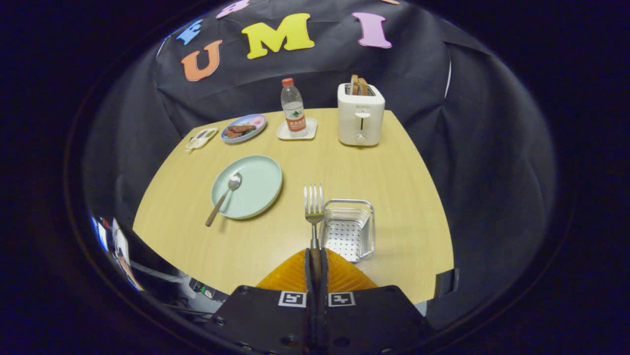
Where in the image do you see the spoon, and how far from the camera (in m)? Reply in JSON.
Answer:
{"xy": [225, 195], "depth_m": 0.360}

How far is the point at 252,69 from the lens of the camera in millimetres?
549

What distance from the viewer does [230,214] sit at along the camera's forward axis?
0.335 metres

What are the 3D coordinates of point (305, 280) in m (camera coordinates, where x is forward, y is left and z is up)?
(0.081, 0.009, -0.072)

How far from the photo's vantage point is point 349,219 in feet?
0.984

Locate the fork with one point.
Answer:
(314, 203)

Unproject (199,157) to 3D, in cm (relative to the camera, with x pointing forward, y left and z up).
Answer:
(51.9, 50.7, 11.5)

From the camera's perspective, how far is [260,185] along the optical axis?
0.390 metres

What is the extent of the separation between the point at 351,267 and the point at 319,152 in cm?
40.3

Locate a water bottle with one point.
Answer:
(293,108)

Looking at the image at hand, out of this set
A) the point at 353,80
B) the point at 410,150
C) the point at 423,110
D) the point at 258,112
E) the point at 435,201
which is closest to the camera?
the point at 435,201

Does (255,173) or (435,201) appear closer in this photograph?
(435,201)

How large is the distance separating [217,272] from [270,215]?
20.8cm

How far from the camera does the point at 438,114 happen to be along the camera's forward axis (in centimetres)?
60.9

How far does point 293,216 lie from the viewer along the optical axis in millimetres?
329

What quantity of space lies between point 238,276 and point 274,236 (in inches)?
5.27

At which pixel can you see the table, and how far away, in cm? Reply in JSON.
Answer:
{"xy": [403, 162], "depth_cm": 40.8}

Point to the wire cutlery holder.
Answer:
[350, 228]

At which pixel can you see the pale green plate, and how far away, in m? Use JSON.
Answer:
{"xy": [256, 190], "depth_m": 0.380}

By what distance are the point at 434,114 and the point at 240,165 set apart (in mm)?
964

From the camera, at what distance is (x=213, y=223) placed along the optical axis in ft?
1.055

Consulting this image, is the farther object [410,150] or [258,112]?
[258,112]

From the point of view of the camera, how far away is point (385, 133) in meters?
0.501
